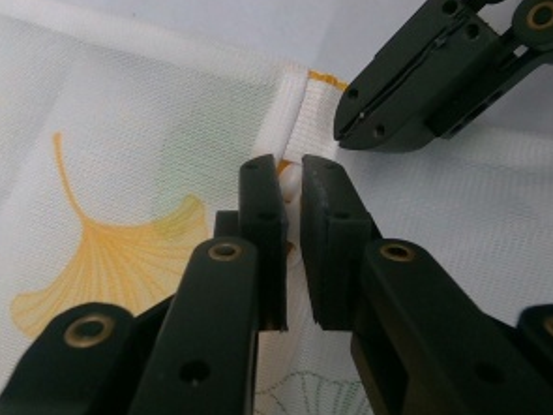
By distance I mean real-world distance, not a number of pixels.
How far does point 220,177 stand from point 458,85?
6.3 centimetres

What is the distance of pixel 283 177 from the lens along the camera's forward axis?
106 millimetres

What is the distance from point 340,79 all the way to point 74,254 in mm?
91

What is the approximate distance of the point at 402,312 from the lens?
5.1 cm

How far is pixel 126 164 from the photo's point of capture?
0.114 m

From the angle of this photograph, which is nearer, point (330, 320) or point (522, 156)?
point (330, 320)

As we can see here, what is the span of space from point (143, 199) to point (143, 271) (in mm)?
20

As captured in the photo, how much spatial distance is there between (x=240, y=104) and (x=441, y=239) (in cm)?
6.7

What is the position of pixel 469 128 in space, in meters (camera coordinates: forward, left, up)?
(0.118, -0.055, 0.023)

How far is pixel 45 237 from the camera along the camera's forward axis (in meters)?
0.108

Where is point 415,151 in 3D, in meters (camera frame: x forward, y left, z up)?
(0.116, -0.039, 0.016)

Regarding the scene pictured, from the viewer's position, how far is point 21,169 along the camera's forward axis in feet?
0.373

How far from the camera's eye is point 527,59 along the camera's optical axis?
8.0 centimetres

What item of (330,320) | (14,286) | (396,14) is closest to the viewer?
(330,320)

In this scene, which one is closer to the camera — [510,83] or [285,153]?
[510,83]

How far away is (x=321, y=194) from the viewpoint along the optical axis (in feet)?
0.238

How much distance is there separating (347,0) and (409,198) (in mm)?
69

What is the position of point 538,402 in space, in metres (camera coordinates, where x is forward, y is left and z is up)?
(0.040, -0.025, -0.018)

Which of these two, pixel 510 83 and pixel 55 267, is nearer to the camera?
pixel 510 83

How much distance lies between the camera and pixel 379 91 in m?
0.094

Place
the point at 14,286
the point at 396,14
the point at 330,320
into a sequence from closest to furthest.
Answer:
the point at 330,320, the point at 14,286, the point at 396,14

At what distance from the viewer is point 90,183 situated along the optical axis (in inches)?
4.43
